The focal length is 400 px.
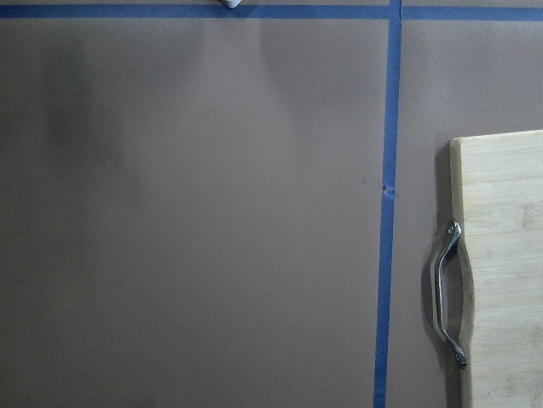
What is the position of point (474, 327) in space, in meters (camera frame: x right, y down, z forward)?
(0.153, 0.093, 0.298)

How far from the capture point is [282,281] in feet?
1.021

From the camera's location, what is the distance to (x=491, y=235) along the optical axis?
11.49 inches

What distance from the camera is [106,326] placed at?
1.029 feet

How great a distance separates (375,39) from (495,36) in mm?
90

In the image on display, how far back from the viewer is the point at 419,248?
30.8 centimetres

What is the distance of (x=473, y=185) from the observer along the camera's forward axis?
11.40 inches

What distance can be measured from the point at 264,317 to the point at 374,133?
16.7cm

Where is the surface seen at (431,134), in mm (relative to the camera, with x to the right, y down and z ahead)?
(122, -53, 301)

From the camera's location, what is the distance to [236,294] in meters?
0.312

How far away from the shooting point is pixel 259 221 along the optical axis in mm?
308

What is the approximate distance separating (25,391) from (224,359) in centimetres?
16.3

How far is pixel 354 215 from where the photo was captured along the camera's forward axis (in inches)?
12.08

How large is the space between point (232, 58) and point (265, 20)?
0.123 ft

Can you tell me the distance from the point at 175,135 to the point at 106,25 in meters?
0.095

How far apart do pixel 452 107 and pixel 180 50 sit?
0.686 feet

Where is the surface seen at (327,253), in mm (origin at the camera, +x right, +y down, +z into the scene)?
(44, 38, 309)

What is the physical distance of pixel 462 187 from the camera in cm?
29.0
